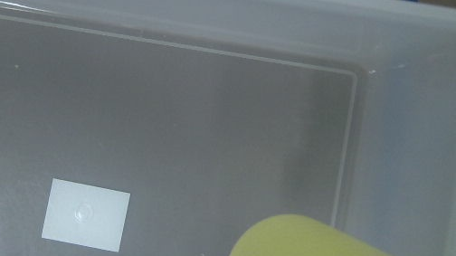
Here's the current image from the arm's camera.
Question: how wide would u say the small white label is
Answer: 4.5 centimeters

